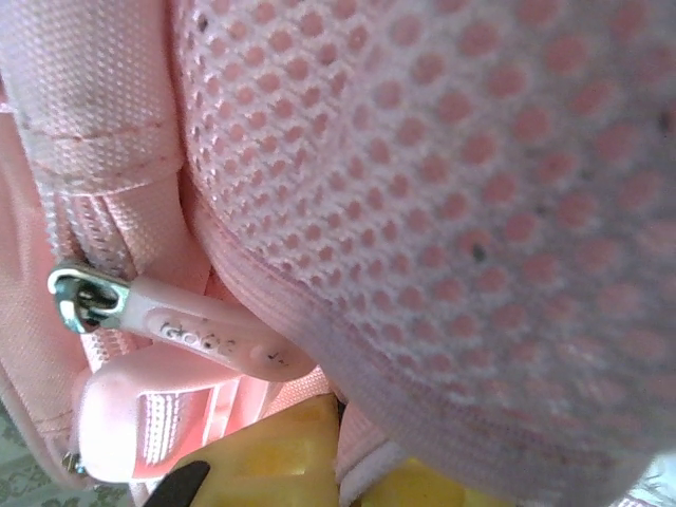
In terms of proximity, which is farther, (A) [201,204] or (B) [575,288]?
(A) [201,204]

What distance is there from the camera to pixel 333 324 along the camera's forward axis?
71 millimetres

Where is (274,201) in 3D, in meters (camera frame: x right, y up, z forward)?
(-0.011, 0.009, 0.069)

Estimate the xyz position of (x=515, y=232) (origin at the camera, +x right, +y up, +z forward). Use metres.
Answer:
(0.022, 0.003, 0.052)

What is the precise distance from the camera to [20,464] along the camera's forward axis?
576 millimetres

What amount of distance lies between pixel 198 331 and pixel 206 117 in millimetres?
40

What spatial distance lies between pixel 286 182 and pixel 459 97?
2.9 centimetres

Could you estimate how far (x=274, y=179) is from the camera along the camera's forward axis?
0.067 metres

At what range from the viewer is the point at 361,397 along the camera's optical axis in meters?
0.067

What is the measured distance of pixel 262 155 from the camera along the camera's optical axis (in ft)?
0.219

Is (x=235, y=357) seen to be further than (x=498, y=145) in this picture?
Yes

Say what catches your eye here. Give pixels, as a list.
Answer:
- mesh panel [475, 190]

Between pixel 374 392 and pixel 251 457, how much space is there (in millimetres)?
22

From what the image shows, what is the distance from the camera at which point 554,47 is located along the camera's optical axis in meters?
0.044

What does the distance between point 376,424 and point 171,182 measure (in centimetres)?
5.7

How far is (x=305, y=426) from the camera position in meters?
0.073

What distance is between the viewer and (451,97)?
0.165 feet

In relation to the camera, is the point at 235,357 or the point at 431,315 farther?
the point at 235,357
